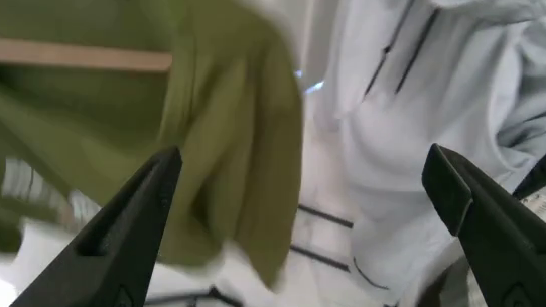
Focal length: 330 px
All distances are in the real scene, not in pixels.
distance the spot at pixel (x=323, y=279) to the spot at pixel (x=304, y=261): 8.2 cm
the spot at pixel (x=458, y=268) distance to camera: 82.9 cm
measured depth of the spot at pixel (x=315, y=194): 118.0 cm
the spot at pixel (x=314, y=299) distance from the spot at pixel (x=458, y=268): 42.2 cm
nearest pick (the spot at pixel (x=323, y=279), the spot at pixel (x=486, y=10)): The spot at pixel (x=486, y=10)
